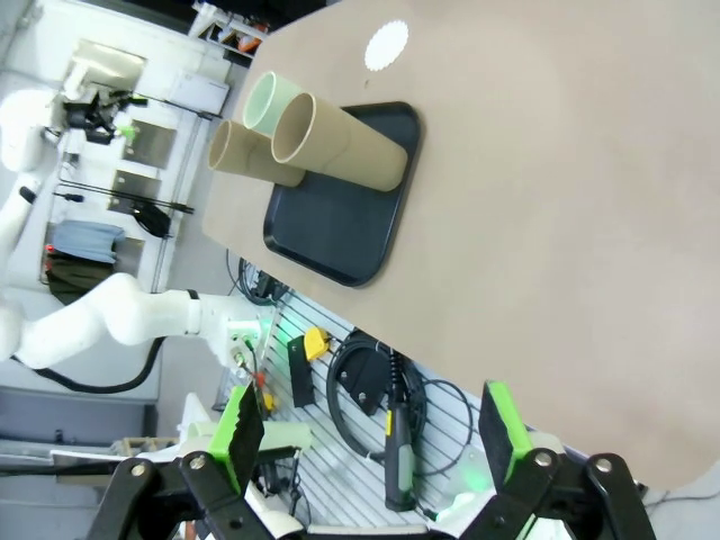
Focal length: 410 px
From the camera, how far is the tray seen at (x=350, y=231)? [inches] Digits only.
22.6

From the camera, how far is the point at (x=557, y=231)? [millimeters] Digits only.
352

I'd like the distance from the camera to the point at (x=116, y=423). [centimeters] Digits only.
438.0

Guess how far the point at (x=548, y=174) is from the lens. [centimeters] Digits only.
36.4

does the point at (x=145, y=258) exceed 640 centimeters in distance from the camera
no

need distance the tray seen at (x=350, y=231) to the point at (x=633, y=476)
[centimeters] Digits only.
46.4

